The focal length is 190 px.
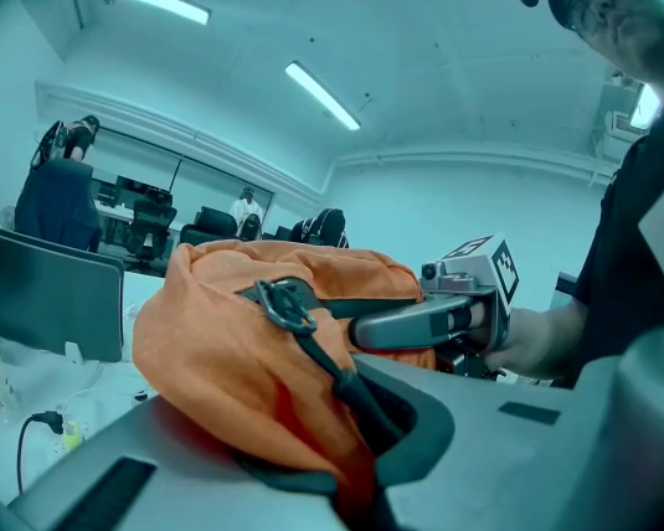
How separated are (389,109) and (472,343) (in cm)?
308.6

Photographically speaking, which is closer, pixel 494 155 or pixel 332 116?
pixel 494 155

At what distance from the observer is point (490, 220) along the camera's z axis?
173.5 centimetres

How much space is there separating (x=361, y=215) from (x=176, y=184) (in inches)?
118.54

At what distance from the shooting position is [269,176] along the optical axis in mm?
2952

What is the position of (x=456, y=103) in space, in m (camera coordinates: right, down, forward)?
(1.524, -1.980, 1.591)

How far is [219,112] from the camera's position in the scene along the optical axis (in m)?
2.041

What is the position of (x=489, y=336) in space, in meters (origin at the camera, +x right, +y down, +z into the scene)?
(0.141, 0.065, 0.134)

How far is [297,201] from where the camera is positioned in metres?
3.567

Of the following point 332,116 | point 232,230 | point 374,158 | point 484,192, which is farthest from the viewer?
point 374,158

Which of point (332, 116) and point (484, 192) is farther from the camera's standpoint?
point (332, 116)

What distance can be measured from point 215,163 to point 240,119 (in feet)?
2.578

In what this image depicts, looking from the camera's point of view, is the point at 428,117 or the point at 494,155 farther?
the point at 428,117

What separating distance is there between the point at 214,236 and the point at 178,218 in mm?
2074

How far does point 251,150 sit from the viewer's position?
2.485 metres

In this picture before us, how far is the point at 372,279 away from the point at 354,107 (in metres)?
3.159

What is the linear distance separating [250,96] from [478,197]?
3.602m

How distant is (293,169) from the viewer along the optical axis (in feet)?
9.667

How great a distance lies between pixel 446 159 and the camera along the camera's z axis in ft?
6.846

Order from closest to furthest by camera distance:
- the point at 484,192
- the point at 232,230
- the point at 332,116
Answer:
the point at 232,230, the point at 484,192, the point at 332,116

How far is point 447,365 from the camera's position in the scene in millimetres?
137

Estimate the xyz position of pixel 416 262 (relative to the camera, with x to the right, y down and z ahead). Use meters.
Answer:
(1.040, -0.035, 2.193)

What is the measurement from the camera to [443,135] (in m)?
2.128
